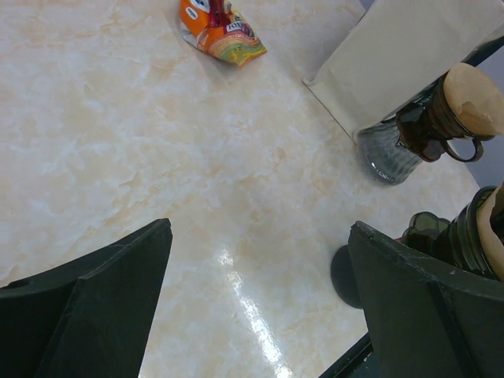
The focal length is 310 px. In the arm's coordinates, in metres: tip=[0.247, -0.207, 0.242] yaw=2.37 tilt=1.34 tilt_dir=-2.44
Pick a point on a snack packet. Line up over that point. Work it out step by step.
Snack packet: at (220, 31)
Going straight down, the gripper lands at: (177, 289)
Offset right in the picture ~ 0.008 m
Offset up in the picture ~ 0.337 m
Picture right, in the arm's axes = (cos(yaw), sin(yaw)) = (cos(2.37), sin(2.37)) = (-0.717, 0.697)
Picture up, in the arm's axes = (-sin(yaw), cos(yaw)) = (-0.697, -0.717)
Move = offset right * picture right + offset up * picture up = 0.008 * (-0.717, 0.697) + 0.337 * (-0.697, -0.717) = (-0.241, -0.236) m
Target = tip + move = (0.247, -0.207) + (-0.241, -0.236) = (0.006, -0.443) m
Length of the move = sqrt((-0.241)**2 + (-0.236)**2) = 0.337 m
Lined up already (within 0.02 m)? 0.337 >= 0.02, so no
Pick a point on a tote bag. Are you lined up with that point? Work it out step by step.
Tote bag: at (394, 55)
Going straight down, the gripper lands at: (177, 289)
Offset right in the picture ~ 0.237 m
Offset up in the picture ~ 0.309 m
Picture right, in the arm's axes = (cos(yaw), sin(yaw)) = (cos(2.37), sin(2.37)) = (-0.717, 0.697)
Picture up, in the arm's axes = (-sin(yaw), cos(yaw)) = (-0.697, -0.717)
Move = offset right * picture right + offset up * picture up = 0.237 * (-0.717, 0.697) + 0.309 * (-0.697, -0.717) = (-0.385, -0.056) m
Target = tip + move = (0.247, -0.207) + (-0.385, -0.056) = (-0.138, -0.263) m
Length of the move = sqrt((-0.385)**2 + (-0.056)**2) = 0.389 m
Lined up (within 0.02 m)? 0.389 >= 0.02, so no
